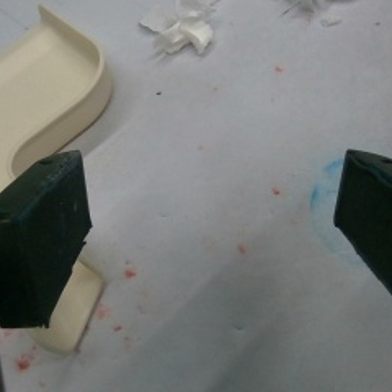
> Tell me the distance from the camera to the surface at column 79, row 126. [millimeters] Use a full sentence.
The image puts the surface at column 79, row 126 at a depth of 175mm.
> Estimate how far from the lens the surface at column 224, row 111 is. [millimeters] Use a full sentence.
Relative to the camera, the surface at column 224, row 111 sits at a depth of 174mm.
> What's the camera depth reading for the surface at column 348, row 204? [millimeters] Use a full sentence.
The surface at column 348, row 204 lies at roughly 99mm from the camera.
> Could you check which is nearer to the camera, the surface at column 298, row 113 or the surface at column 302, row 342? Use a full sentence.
Looking at the surface at column 298, row 113 and the surface at column 302, row 342, the camera sits closer to the surface at column 302, row 342.
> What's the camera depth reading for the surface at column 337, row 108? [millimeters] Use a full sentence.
Seen from the camera, the surface at column 337, row 108 lies at a depth of 164mm.
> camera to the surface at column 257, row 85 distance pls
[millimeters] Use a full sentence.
The surface at column 257, row 85 appears at a camera distance of 179mm.
